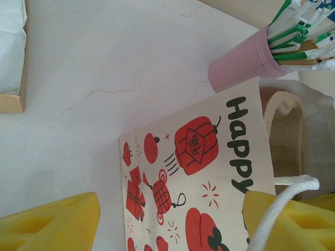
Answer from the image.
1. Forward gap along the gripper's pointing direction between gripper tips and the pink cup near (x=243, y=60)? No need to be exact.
0.35m
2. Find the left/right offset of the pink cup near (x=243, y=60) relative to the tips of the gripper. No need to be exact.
0.15m to the right
